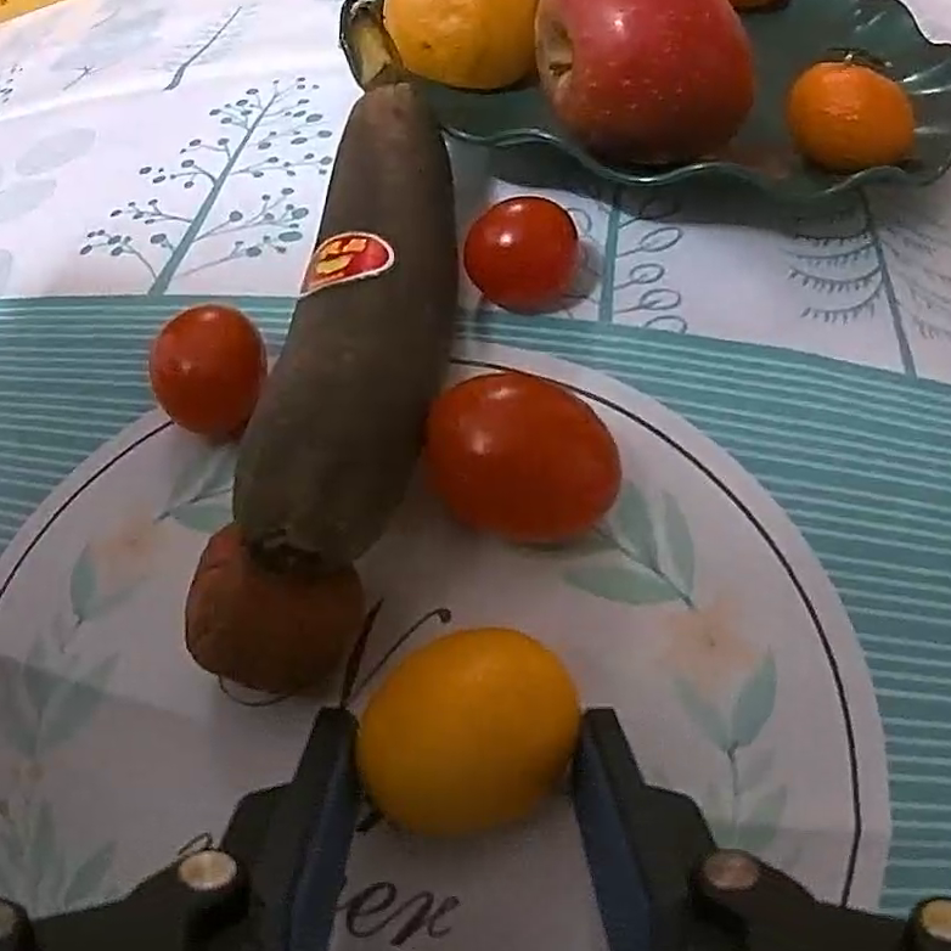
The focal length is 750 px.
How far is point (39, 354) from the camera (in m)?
0.19
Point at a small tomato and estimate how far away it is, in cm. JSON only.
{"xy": [208, 369], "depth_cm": 15.1}
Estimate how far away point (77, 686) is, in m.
0.14
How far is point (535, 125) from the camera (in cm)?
19.5
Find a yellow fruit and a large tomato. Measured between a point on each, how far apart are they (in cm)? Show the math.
Yellow fruit: pixel (470, 730), depth: about 10.4 cm
Large tomato: pixel (521, 456), depth: about 12.7 cm
Difference in the image plane: about 4.2 cm
Depth difference = 12.7 - 10.4 = 2.3 cm
Total distance = sqrt(difference in the image plane^2 + depth difference^2) = sqrt(4.2^2 + 2.3^2) = 4.8 cm
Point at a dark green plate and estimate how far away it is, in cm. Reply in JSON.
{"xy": [889, 46], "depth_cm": 22.2}
